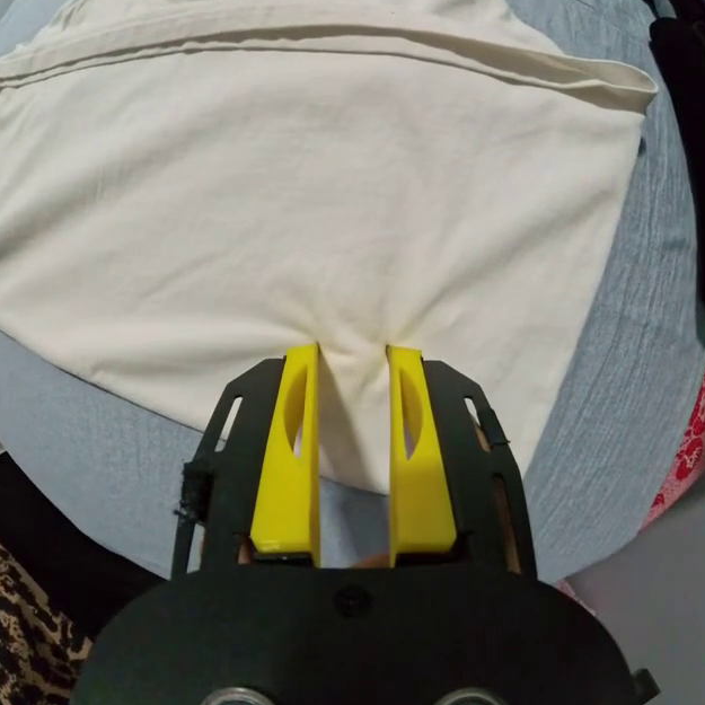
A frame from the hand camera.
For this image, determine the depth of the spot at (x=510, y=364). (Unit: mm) The spot at (x=510, y=364) sits about 191 millimetres away.
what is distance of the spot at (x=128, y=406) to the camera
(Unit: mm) Around 213 millimetres.
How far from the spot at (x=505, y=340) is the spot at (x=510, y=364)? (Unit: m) approx 0.017 metres
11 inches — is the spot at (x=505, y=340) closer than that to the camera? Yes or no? Yes.
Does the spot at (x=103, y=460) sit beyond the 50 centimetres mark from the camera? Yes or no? No.
